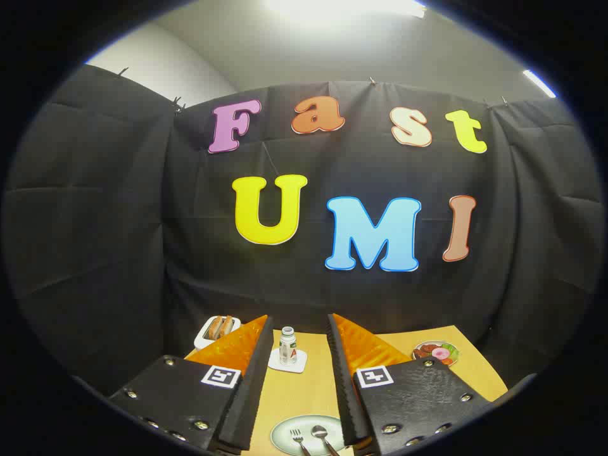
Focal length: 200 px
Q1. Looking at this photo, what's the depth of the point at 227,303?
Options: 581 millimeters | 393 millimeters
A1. 581 millimeters

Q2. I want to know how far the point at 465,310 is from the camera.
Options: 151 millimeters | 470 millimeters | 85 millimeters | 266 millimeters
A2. 470 millimeters

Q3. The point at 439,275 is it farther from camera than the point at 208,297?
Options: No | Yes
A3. No

